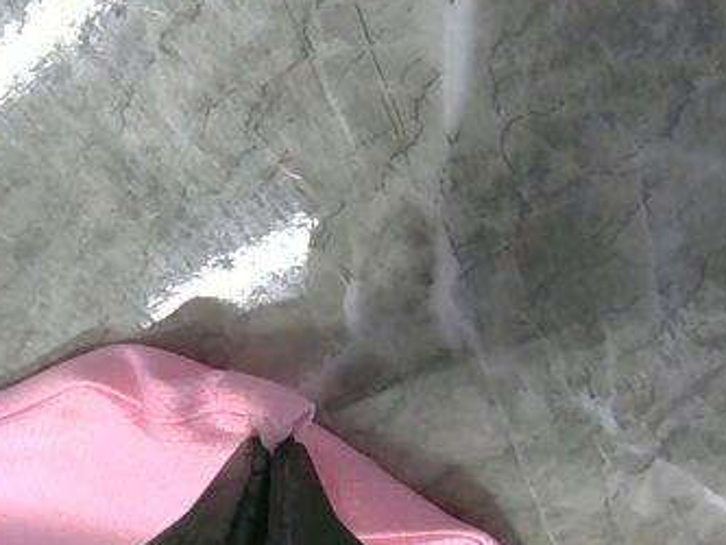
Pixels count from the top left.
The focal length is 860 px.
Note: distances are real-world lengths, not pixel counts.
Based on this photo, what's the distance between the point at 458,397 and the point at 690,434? 1.5 inches
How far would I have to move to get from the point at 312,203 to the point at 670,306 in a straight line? 2.2 inches
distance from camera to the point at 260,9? 4.6 inches
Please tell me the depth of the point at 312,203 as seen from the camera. 5.2 inches
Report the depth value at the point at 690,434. 5.7 inches
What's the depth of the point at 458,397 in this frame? 5.9 inches
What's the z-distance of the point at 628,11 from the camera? 4.3 inches
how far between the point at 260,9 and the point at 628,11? 1.8 inches
